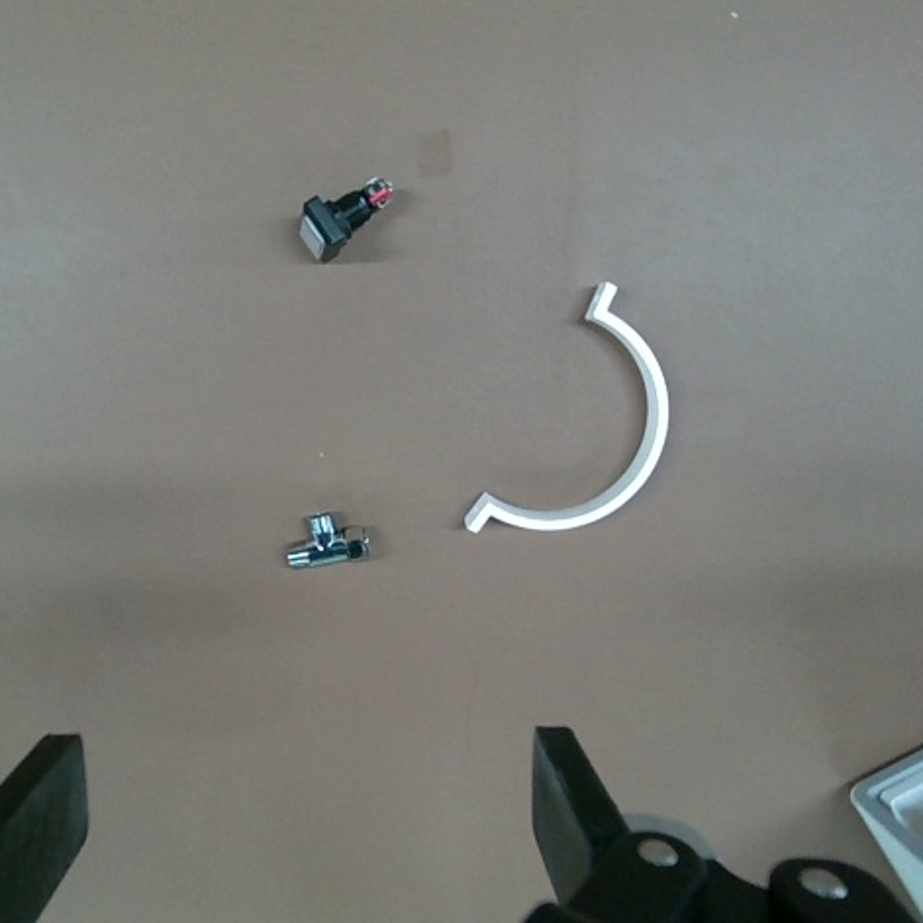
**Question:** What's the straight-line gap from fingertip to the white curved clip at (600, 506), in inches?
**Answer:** 16.1 inches

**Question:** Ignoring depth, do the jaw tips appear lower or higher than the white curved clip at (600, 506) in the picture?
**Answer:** lower

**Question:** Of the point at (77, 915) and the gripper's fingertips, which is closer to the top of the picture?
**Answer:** the gripper's fingertips

